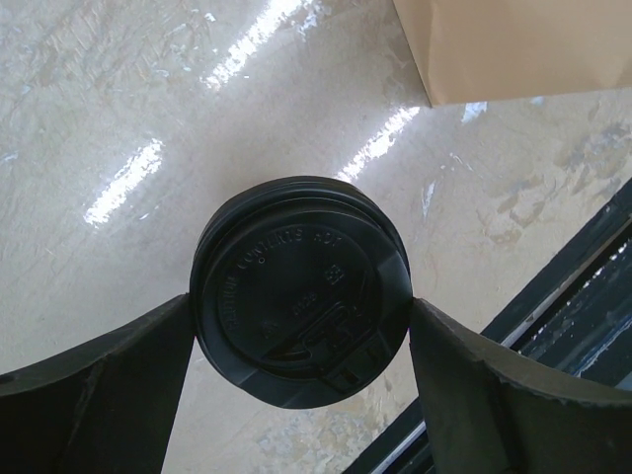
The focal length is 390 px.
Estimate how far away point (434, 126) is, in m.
0.255
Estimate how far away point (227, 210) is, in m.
0.129
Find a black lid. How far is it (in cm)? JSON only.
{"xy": [301, 290], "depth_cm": 13.0}
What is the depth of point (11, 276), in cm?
22.7
